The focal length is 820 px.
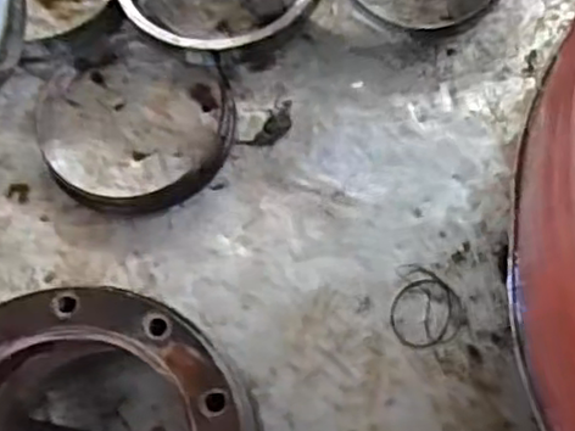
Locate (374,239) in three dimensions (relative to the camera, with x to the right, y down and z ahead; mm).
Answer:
(74, 20, 693)

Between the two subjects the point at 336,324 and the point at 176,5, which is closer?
the point at 336,324

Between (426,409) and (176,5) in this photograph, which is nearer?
(426,409)

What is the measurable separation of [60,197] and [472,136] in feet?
1.194

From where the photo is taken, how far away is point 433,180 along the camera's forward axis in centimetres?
70.3

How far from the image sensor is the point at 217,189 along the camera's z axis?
73.8 cm

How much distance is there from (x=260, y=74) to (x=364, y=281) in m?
0.223

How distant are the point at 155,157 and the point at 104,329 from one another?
237 millimetres

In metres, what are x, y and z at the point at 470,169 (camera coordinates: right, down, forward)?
(0.158, -0.040, 0.698)

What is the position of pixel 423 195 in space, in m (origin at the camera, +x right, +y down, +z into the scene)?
(0.117, -0.017, 0.700)

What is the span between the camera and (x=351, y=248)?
0.694m

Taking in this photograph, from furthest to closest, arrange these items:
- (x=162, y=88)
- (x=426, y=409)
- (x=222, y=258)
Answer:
(x=162, y=88) > (x=222, y=258) > (x=426, y=409)

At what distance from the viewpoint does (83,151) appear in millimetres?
771

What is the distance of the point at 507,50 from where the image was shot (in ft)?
2.396

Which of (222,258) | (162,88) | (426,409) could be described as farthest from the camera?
(162,88)

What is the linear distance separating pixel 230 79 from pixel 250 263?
178 millimetres

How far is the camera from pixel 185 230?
2.401ft

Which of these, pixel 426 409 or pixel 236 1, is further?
pixel 236 1

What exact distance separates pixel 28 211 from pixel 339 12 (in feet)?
1.086

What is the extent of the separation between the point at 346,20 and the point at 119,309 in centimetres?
36.7

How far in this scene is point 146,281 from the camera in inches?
28.27

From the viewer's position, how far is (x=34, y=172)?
30.03 inches

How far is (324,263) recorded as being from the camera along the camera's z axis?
27.32 inches
